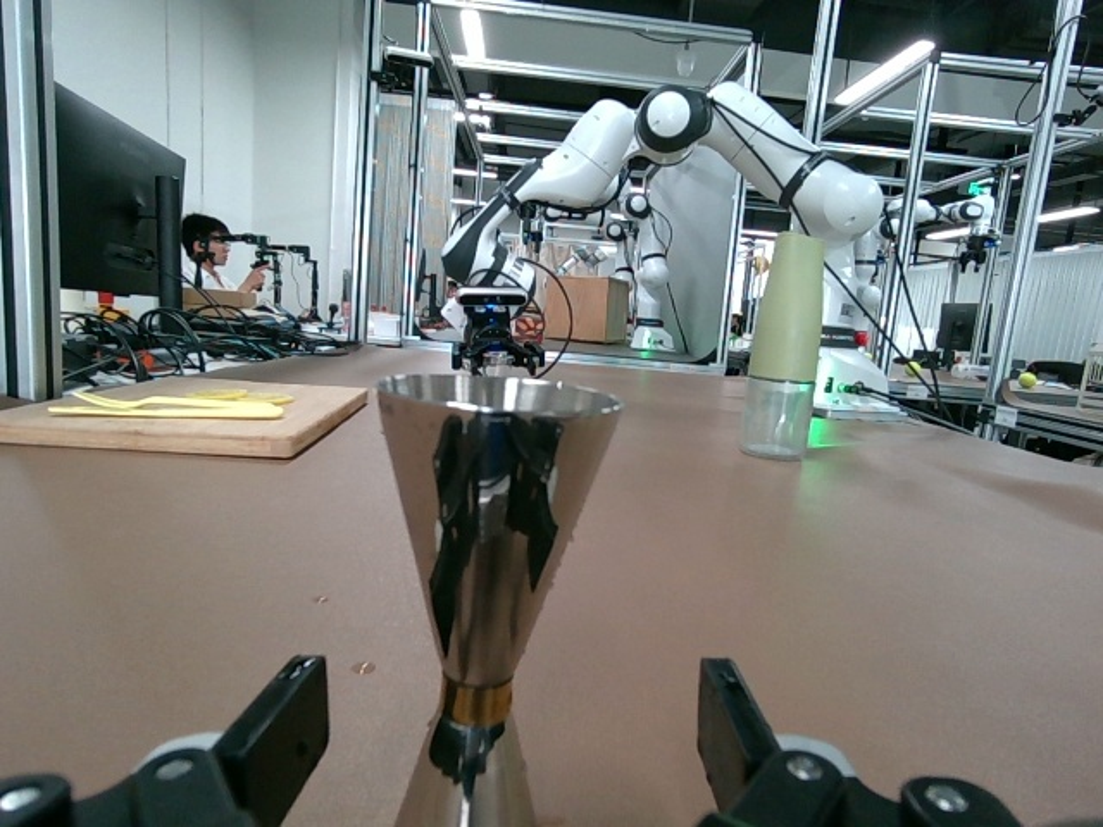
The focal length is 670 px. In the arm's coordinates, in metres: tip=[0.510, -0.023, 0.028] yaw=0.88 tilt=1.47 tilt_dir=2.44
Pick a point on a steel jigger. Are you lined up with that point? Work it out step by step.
Steel jigger: pixel (495, 517)
Where the gripper would land if it went straight down: (506, 819)
Error right in the image ≈ -0.004 m
Error up in the image ≈ -0.046 m, after correcting for the viewing angle (in raw pixels, the point is above the landing spot)
Image right, in the arm's axes = (cos(yaw), sin(yaw)) = (cos(0.88), sin(0.88)) = (0.637, 0.771)
Image up, in the arm's axes = (-sin(yaw), cos(yaw)) = (-0.771, 0.637)
Move = error right * image right + error up * image up = -0.004 * (0.637, 0.771) + (-0.046) * (-0.771, 0.637) = (0.033, -0.032) m
Target = tip + move = (0.510, -0.023) + (0.033, -0.032) = (0.543, -0.055) m
Length of the move = sqrt(0.033^2 + (-0.032)^2) = 0.046 m
Lined up (within 0.02 m)? 0.046 >= 0.02, so no
